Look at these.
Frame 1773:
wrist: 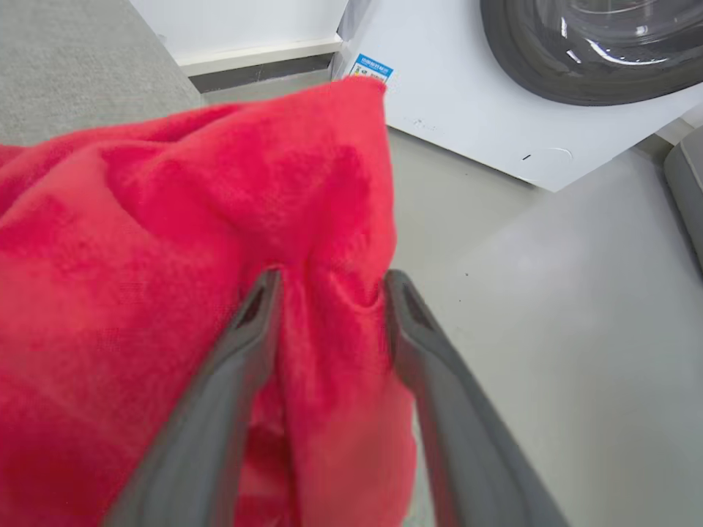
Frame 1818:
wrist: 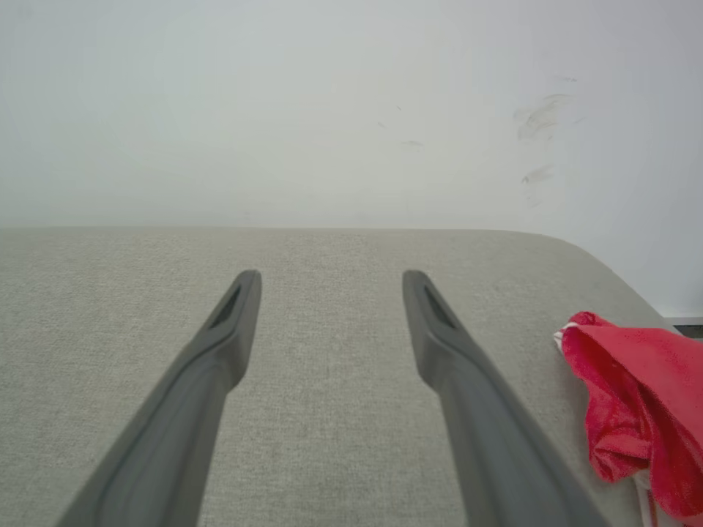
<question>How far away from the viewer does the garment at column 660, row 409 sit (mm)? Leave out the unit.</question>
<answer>187</answer>
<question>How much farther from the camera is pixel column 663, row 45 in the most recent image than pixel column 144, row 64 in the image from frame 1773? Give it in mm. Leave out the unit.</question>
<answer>324</answer>
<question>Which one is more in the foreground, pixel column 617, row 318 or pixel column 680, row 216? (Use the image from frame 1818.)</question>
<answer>pixel column 617, row 318</answer>
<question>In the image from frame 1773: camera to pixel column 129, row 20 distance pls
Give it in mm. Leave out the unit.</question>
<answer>172</answer>
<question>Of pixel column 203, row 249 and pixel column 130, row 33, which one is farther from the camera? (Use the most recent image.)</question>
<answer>pixel column 130, row 33</answer>
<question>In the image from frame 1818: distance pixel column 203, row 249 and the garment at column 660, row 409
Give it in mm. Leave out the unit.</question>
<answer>389</answer>
